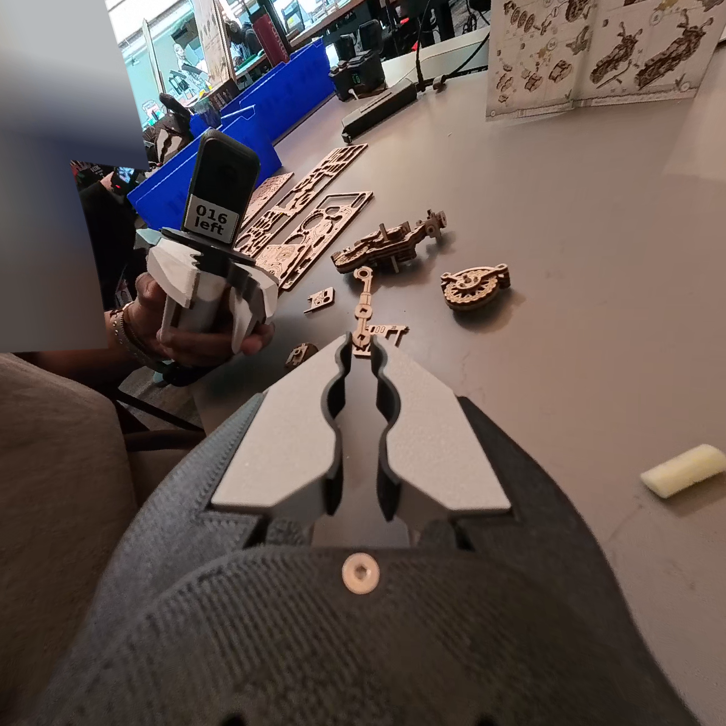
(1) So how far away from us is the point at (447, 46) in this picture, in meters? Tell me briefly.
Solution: The point at (447, 46) is at a depth of 0.589 m.
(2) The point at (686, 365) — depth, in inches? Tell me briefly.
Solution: The range from the camera to the point at (686, 365) is 5.5 in.
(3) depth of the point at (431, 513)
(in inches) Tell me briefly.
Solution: The z-distance from the camera to the point at (431, 513) is 2.6 in.
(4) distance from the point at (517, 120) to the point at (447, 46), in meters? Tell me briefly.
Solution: Between the point at (517, 120) and the point at (447, 46), the distance is 0.442 m.
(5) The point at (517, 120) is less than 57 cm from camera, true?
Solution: yes
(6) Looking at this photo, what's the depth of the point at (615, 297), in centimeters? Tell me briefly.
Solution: From the viewpoint of this photo, the point at (615, 297) is 17.1 cm away.
